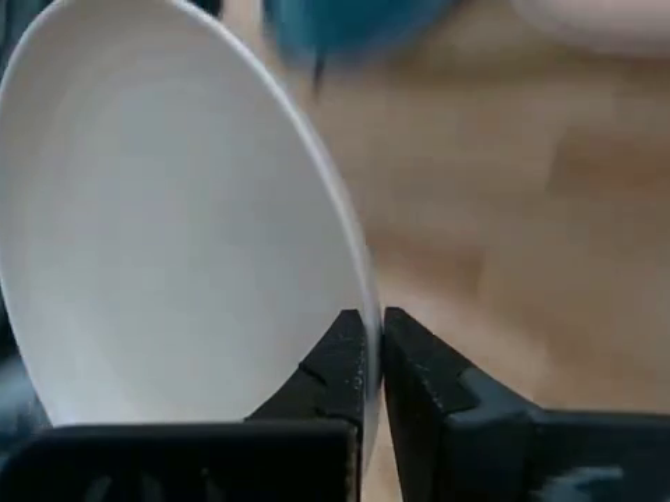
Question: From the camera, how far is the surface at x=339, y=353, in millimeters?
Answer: 79 mm

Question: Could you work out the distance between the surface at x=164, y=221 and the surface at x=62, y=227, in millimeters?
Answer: 58 mm

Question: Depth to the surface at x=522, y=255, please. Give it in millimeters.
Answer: 258 mm

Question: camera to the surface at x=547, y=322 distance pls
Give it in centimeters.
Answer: 24.2 cm

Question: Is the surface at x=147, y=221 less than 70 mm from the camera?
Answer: no

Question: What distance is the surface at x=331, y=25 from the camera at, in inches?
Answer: 11.9 in

